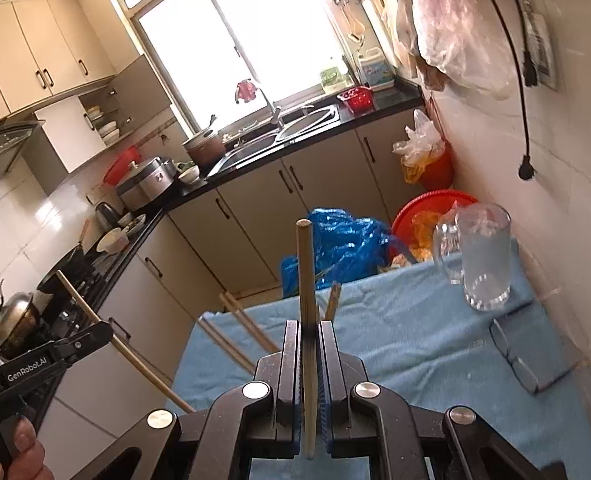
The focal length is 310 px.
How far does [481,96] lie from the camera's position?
0.581 meters

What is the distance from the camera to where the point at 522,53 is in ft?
1.055

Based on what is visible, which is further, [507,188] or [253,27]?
[253,27]

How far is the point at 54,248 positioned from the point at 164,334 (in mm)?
840

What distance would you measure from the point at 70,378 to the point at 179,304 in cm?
75.8

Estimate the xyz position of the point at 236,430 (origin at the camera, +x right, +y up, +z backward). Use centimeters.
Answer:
(-1.4, -4.3, -5.9)

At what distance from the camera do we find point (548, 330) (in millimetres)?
317

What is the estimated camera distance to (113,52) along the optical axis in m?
1.526

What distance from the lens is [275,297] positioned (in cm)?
180.4

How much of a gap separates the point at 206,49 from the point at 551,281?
82.22 inches

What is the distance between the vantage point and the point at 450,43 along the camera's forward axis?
0.409m

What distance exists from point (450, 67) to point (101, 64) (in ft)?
6.800

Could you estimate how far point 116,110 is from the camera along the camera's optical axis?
5.774 ft

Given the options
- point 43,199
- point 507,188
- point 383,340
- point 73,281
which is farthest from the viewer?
point 43,199

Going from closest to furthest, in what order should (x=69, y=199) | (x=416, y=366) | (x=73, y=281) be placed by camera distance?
(x=416, y=366)
(x=73, y=281)
(x=69, y=199)

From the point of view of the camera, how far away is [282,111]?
1786mm

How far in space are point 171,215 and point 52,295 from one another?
2.636 feet

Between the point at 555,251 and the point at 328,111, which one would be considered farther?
the point at 328,111

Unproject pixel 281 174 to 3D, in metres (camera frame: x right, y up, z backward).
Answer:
(-0.070, 0.311, -1.440)

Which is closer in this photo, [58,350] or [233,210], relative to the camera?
[58,350]

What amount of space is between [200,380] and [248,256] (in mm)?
1222

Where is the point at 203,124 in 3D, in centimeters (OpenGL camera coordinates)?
(-63.6, 79.7, -193.9)

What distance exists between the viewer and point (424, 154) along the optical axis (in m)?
1.047
